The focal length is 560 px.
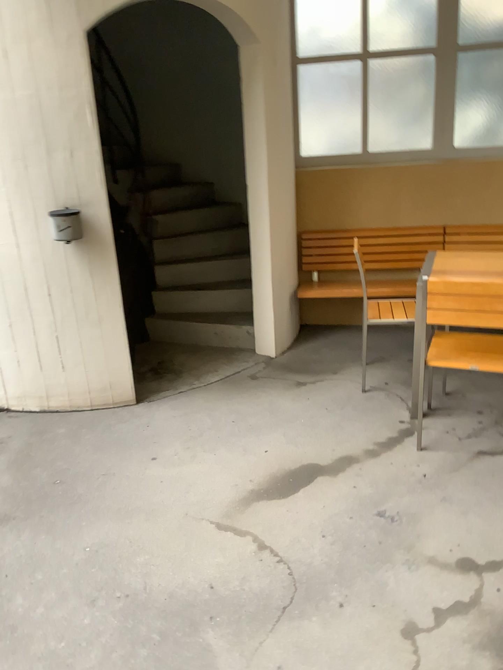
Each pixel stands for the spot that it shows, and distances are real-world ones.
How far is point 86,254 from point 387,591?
218 cm

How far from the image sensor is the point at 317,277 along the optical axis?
14.2ft

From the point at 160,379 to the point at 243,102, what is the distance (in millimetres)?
1834

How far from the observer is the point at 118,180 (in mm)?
4227

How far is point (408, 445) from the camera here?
266 centimetres

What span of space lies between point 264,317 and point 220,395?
30.1 inches

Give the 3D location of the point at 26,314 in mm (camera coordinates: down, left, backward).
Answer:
(-75, 1242, -3084)

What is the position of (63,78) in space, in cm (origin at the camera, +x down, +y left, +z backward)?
(-122, 92, -272)

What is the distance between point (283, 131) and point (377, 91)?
0.79m

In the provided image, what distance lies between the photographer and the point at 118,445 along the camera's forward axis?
2834 mm

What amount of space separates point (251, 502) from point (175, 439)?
0.69 m

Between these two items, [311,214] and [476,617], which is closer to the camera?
[476,617]

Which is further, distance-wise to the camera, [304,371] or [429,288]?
[304,371]

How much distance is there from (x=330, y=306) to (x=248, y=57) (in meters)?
1.98

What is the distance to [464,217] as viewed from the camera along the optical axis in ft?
13.4

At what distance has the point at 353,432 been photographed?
9.21 ft

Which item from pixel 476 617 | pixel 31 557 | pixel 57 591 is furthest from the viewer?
pixel 31 557

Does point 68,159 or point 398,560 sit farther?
point 68,159

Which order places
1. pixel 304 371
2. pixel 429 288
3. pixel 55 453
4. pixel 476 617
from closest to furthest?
pixel 476 617, pixel 429 288, pixel 55 453, pixel 304 371

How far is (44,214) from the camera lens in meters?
2.89

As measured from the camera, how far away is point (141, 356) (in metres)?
4.08

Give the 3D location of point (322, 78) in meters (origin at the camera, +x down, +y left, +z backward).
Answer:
(-1.86, -0.54, -4.16)

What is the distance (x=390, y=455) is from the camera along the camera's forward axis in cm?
259
